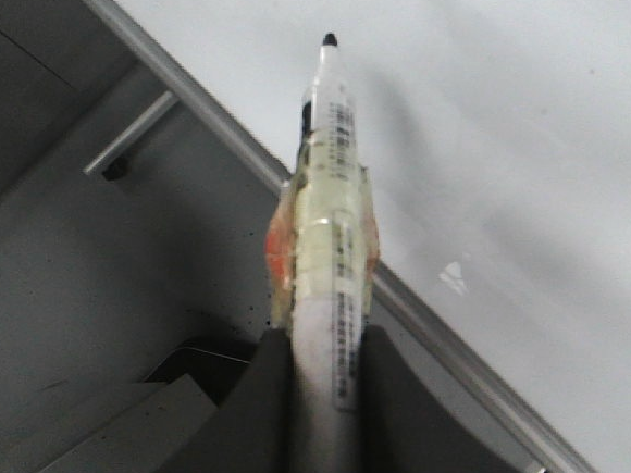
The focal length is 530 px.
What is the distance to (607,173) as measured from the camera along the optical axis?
0.558 feet

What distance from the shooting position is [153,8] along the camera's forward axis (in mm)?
299

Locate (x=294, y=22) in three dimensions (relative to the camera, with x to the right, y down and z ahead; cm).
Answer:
(-0.9, -9.4, 23.2)

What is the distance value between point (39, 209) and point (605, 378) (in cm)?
131.4

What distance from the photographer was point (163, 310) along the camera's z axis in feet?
3.841

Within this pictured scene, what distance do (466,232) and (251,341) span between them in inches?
37.23

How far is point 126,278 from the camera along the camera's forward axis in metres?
1.202

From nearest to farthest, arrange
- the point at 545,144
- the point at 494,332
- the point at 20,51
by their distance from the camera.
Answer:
1. the point at 545,144
2. the point at 494,332
3. the point at 20,51

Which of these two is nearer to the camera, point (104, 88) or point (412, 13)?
point (412, 13)

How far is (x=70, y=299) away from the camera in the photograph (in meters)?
1.219

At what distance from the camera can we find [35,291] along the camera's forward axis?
1241 millimetres

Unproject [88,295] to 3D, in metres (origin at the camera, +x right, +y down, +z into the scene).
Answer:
(-0.506, 0.131, 1.212)

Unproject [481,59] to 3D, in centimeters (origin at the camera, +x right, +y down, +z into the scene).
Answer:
(5.7, -6.1, 18.2)

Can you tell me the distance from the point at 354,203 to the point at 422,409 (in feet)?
0.168

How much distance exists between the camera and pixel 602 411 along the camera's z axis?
0.218 meters

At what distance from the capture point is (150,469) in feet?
2.338

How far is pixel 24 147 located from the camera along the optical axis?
48.77 inches

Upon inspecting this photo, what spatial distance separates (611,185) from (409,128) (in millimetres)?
78

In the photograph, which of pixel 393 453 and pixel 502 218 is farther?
pixel 502 218

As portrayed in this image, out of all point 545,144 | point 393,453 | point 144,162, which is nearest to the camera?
point 393,453

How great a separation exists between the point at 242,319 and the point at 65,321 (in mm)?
408

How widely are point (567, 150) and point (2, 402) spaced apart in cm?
134.7

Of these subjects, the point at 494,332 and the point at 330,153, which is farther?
the point at 494,332
